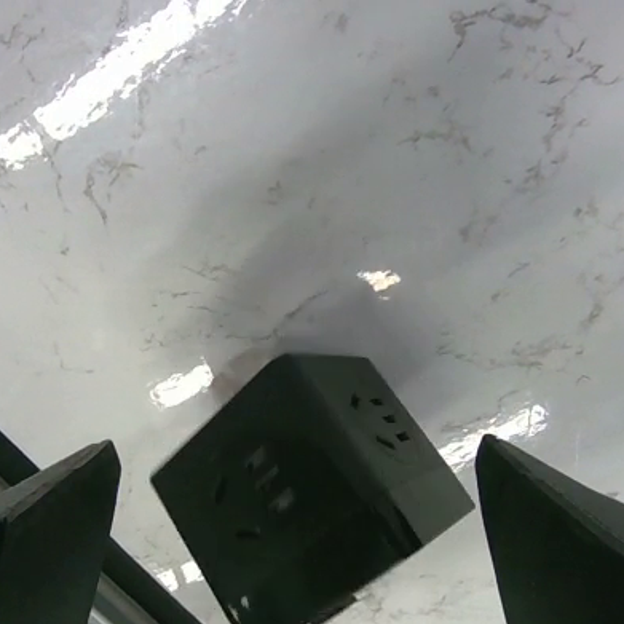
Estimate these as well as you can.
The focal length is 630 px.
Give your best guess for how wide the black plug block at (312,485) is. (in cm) 7.8
